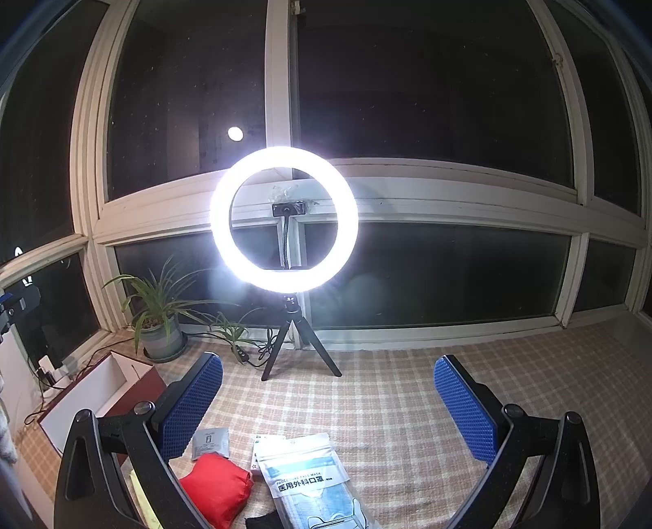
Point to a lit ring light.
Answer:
(284, 220)

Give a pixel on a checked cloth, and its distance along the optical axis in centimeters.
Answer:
(399, 407), 43.9 centimeters

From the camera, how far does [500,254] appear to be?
0.567 m

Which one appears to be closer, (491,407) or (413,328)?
(491,407)

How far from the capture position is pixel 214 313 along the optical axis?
61.3 centimetres

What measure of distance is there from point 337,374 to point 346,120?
0.581 metres

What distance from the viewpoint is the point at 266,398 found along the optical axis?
0.478 m

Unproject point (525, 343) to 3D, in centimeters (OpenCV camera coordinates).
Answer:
(58.3, 18.0, 55.4)

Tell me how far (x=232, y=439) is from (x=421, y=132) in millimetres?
757

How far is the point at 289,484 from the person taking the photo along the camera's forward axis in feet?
0.870

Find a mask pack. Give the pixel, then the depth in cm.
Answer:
(314, 476), 28.4 cm

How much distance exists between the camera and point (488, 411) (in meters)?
0.061

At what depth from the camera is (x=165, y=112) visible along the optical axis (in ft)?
1.503

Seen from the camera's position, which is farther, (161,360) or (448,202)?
(161,360)

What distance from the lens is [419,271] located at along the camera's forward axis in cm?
60.6

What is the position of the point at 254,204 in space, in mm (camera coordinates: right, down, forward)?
(-159, -169, 515)

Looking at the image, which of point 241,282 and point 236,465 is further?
point 241,282

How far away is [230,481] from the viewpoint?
26.1 cm

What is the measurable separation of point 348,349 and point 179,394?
1.935 feet

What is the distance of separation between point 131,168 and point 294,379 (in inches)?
29.66
